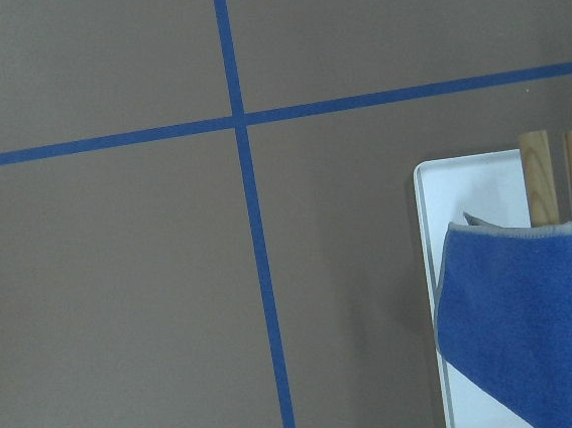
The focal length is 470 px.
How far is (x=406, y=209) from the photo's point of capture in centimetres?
39.3

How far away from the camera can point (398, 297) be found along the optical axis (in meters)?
0.393

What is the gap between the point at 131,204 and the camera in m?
0.395

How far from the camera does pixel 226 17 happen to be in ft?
1.296

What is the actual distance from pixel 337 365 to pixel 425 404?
8.0 centimetres

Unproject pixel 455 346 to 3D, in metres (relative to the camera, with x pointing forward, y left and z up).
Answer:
(0.341, -0.123, -0.097)

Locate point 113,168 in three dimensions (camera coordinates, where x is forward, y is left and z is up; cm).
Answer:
(39.5, 14.5, 3.8)

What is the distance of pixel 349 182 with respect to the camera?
1.292 ft

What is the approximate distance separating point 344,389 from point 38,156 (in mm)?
322

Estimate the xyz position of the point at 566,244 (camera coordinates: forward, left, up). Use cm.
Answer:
(25.8, -15.5, -1.7)

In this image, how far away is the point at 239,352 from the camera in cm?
39.3

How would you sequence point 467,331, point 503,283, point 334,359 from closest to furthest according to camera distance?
point 503,283 → point 467,331 → point 334,359

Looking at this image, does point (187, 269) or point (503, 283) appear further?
point (187, 269)

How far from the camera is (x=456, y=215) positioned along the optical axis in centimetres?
39.0

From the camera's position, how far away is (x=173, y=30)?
15.57 inches

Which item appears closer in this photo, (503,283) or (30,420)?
(503,283)

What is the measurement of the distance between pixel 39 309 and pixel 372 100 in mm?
330

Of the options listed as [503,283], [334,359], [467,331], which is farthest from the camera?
[334,359]

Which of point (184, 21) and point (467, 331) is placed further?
point (184, 21)

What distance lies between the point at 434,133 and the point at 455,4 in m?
0.111

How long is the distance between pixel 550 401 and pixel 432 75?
0.259m

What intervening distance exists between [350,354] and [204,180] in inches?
7.50

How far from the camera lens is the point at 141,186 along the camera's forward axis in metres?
0.395
